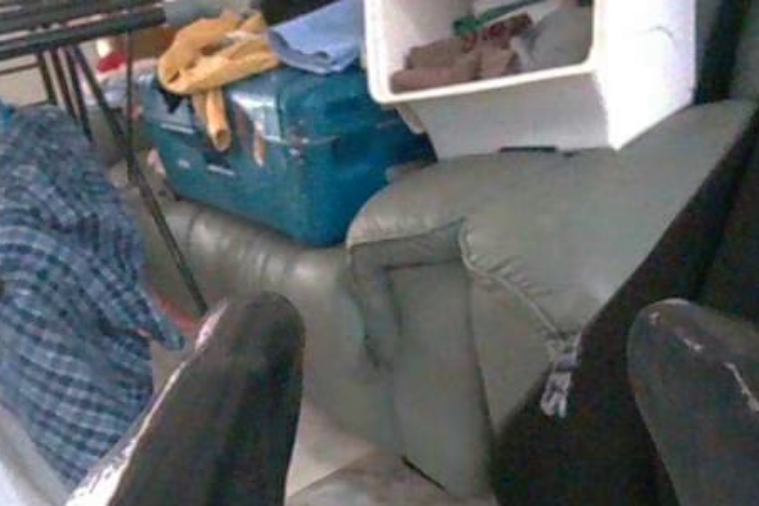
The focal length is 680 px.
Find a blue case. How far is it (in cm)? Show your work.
Position in the image: (332, 146)
Edges: (282, 67), (294, 236)
Apparent size = sqrt((294 - 282)^2 + (236 - 67)^2) = 169 px
Real size: about 24.6 cm
Distance from the camera = focal length * real size / apparent size = 680 * 24.6 / 169 = 99.0 cm
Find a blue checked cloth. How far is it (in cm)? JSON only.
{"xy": [76, 319], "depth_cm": 63.0}
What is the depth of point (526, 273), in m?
0.672
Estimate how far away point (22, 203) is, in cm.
61.5
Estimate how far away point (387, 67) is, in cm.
91.9
